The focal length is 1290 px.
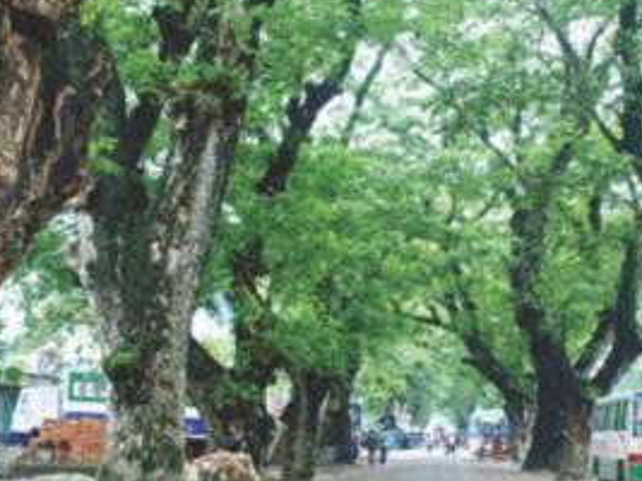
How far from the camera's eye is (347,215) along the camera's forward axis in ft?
101

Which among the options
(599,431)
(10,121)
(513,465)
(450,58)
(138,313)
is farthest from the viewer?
(513,465)

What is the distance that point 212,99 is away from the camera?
17227mm

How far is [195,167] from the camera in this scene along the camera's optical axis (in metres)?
17.5

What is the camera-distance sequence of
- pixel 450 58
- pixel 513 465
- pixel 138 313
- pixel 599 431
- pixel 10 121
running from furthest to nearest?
pixel 513 465
pixel 599 431
pixel 450 58
pixel 138 313
pixel 10 121

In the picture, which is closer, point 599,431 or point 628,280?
point 628,280

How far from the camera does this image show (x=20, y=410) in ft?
175

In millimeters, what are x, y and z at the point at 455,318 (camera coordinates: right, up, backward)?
(5138, -2979, -49075)

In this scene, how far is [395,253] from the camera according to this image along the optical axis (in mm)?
36975

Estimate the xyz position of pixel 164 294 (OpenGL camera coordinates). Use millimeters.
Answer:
(-2054, -713, -17194)

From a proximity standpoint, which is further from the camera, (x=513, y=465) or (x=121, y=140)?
(x=513, y=465)

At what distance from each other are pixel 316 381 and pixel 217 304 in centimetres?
1139

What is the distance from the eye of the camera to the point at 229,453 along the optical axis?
14651mm

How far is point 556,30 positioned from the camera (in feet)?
85.5

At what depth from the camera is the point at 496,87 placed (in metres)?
22.7

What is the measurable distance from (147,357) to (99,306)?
1751 mm

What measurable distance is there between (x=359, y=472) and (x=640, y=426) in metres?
23.6

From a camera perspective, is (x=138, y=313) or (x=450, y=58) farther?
(x=450, y=58)

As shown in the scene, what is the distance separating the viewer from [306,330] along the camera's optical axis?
1185 inches

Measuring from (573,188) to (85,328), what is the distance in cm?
1381

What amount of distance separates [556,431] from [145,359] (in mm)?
32858

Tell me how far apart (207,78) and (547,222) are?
1634 centimetres

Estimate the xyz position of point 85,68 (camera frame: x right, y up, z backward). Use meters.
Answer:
(-1.00, 0.73, -5.57)
